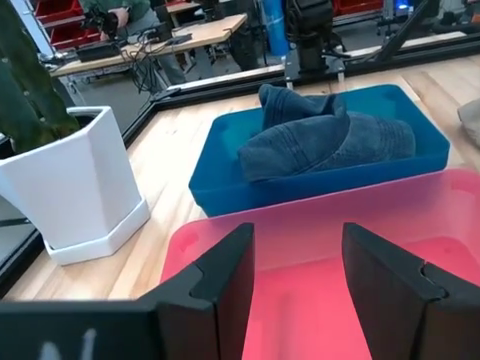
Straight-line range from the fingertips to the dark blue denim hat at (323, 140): 22.6 cm.
